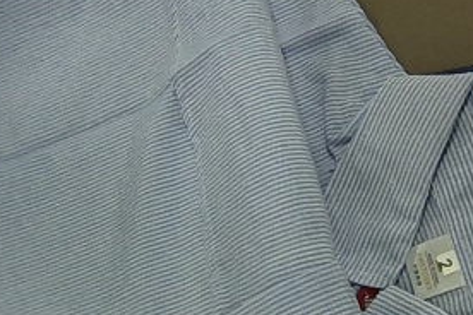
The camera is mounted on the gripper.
Operator: Is the right half of the image free of the part of the shirt at (163, 142)?
Robot: yes
Operator: If you pull the shirt at (163, 142) toward the centre of the photo, on which side of it are you, right or left?
Robot: right
